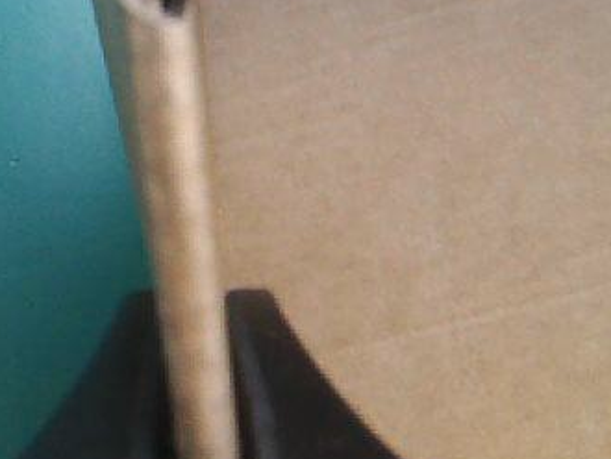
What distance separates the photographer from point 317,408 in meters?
0.090

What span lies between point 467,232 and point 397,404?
1.45 inches

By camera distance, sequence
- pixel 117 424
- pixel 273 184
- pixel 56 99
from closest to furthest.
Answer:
pixel 117 424, pixel 273 184, pixel 56 99

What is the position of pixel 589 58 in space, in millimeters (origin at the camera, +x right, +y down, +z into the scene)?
(54, -33, 182)

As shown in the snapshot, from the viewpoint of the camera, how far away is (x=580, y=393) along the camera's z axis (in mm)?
200

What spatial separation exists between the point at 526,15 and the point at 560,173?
0.032 metres

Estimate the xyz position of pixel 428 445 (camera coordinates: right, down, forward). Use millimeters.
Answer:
(24, 42, 194)

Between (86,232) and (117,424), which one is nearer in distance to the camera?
(117,424)

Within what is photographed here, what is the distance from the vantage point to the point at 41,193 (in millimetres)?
263

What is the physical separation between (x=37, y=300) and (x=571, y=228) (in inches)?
5.89

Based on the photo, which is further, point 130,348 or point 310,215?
point 310,215

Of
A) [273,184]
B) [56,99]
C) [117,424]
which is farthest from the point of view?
[56,99]

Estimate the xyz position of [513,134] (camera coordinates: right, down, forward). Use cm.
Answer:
(4.0, -1.9, 18.2)

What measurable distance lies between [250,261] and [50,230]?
107 mm

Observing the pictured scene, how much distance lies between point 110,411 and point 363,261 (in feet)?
0.321

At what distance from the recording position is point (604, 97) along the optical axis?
18.5 cm

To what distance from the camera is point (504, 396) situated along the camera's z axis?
0.641ft

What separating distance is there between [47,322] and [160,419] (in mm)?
184

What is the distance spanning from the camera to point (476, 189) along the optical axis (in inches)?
7.22

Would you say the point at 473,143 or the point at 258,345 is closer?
the point at 258,345

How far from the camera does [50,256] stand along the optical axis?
0.864 feet

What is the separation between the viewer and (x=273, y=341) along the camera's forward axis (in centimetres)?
10.2

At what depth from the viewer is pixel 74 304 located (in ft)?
0.869
